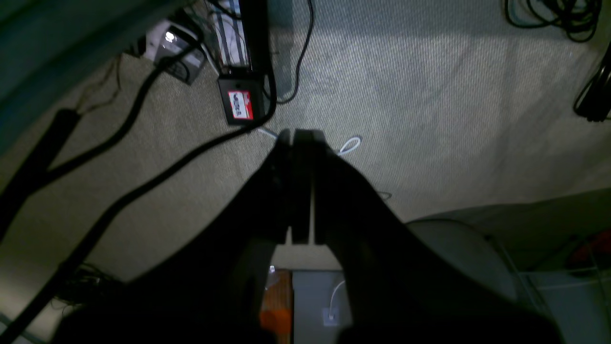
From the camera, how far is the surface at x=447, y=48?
42.7 cm.
